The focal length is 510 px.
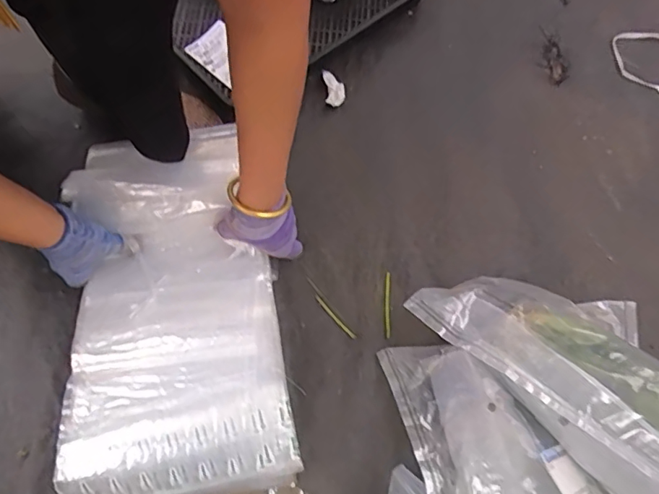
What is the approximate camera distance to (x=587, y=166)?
2.449ft

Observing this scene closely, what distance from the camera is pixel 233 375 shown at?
0.56 m

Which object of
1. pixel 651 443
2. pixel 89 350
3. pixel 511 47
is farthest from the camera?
pixel 511 47

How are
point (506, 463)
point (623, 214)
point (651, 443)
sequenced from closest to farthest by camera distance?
point (651, 443), point (506, 463), point (623, 214)

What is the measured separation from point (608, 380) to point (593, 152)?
1.318ft

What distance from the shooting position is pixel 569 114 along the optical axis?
0.77 meters

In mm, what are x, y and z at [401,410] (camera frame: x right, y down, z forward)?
(84, 192, 601)

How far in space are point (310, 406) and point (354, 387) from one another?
2.29 inches

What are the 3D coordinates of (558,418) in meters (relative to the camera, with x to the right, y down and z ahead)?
(0.225, 0.169, 0.505)

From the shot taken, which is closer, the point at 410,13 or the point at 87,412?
the point at 87,412

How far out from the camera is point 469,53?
0.82m

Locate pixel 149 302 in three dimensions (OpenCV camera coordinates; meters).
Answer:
(-0.216, 0.067, 0.615)

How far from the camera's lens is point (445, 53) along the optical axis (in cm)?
81.7

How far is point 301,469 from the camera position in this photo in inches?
22.51

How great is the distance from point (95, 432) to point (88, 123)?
0.44 m

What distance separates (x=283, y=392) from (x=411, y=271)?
0.789 ft

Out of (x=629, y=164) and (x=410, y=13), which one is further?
(x=410, y=13)

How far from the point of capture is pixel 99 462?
1.723ft

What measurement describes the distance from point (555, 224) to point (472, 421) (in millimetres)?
317

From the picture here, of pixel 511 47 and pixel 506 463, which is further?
pixel 511 47

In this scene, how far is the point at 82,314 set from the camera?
62.4cm

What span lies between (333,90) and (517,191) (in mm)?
307

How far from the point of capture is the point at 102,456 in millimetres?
528
